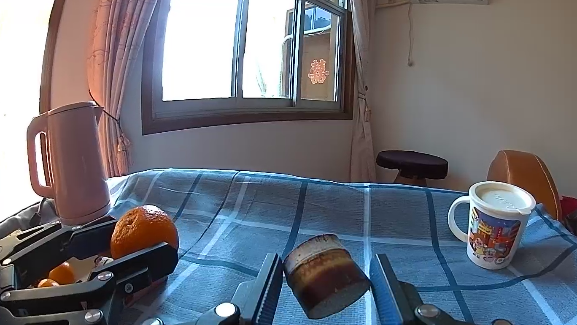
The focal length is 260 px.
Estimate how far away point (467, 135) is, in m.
2.02
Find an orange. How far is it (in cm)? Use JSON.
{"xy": [144, 227], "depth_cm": 11.7}
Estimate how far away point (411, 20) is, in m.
2.02
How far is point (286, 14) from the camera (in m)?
1.58
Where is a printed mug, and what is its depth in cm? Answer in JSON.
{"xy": [500, 208], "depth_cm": 25.9}
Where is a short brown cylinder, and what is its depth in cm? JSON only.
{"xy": [324, 278], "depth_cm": 10.5}
